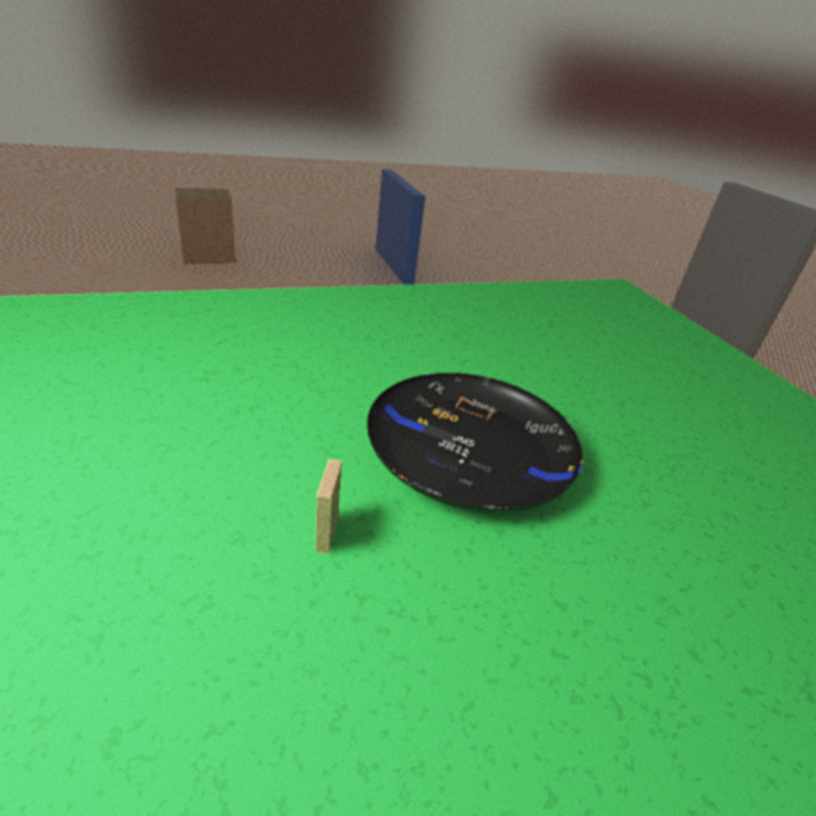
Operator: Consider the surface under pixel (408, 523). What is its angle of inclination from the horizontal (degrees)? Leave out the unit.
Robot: 0
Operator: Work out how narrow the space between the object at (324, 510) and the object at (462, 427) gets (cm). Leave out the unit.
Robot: 5.0
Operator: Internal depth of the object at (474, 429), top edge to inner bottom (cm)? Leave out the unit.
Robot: 2.1
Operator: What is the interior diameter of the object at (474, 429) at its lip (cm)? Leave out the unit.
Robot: 19.6
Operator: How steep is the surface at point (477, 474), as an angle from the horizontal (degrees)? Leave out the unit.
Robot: 0
